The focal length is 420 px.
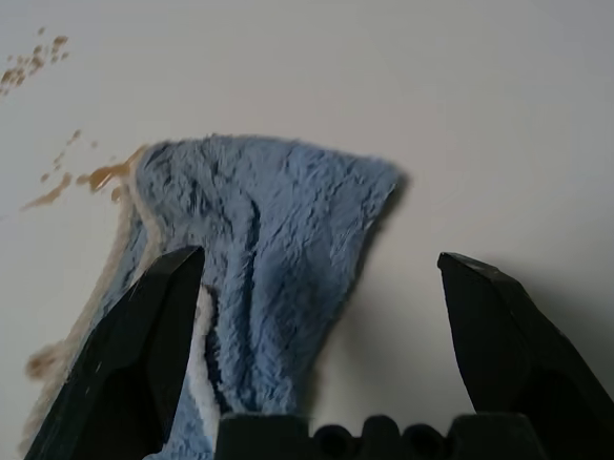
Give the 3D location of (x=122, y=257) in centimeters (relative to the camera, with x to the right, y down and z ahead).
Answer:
(-9.3, 1.4, 20.5)

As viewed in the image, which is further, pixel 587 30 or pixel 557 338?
pixel 587 30

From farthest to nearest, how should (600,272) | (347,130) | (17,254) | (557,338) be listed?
(17,254), (347,130), (600,272), (557,338)

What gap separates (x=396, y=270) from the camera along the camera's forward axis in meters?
0.154

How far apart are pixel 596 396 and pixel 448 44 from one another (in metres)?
0.154

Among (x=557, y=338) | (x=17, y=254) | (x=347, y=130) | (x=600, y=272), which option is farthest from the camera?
(x=17, y=254)

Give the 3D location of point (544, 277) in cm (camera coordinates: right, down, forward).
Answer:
(7.5, 1.5, 13.3)

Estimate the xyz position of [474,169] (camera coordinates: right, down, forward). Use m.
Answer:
(0.062, -0.022, 0.155)

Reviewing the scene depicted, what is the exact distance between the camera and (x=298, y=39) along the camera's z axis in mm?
218

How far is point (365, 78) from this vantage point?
0.628 ft

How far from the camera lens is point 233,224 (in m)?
0.174

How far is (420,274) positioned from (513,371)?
69 millimetres

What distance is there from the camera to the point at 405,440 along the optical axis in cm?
5.9

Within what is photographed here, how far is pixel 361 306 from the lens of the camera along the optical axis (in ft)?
0.508

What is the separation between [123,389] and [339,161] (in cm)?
11.9

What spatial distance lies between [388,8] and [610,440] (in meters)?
0.195

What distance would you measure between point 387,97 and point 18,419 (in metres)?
0.235

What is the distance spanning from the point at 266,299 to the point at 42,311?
14.5 centimetres

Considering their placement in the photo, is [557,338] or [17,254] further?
[17,254]

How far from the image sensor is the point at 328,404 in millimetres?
146

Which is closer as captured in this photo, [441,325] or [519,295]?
[519,295]

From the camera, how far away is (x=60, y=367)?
0.652 ft

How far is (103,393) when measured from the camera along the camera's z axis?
6.6 centimetres
